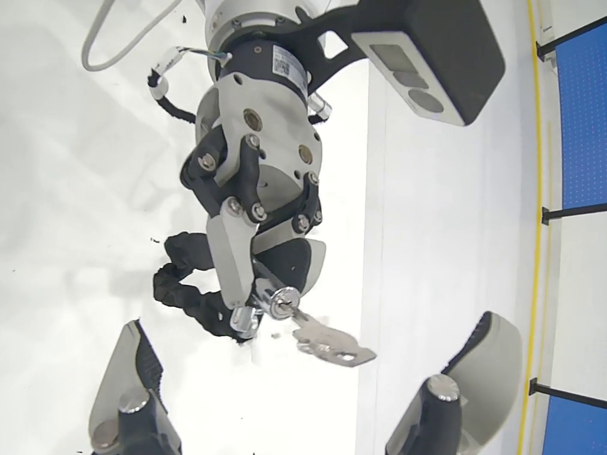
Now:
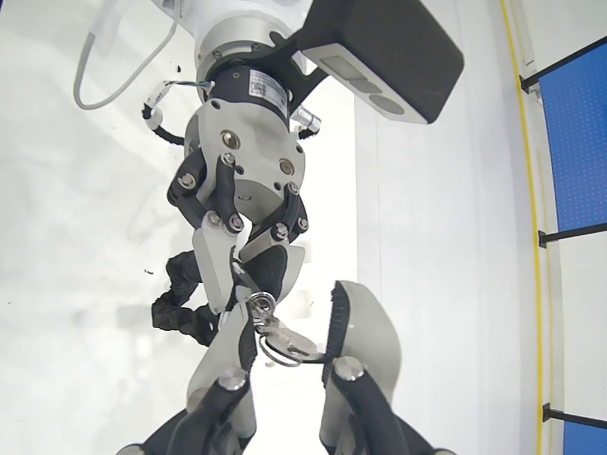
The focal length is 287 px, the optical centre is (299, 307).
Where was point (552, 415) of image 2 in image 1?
[538, 389]
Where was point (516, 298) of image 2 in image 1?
[513, 275]
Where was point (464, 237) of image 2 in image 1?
[467, 211]
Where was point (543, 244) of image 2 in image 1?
[545, 221]
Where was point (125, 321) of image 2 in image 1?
[125, 289]
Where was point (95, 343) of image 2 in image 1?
[100, 311]
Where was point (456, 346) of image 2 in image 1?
[451, 320]
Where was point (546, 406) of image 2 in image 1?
[533, 381]
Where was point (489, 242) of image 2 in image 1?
[491, 217]
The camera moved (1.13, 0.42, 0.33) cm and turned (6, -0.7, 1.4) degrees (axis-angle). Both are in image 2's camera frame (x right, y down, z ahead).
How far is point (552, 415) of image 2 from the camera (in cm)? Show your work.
Same point in image 1: (538, 389)
Lens distortion: too large to triangulate
Depth ≈ 244.2 cm
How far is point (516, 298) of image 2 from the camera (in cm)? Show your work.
Same point in image 1: (513, 275)
Lens distortion: too large to triangulate
Depth ≈ 224.7 cm
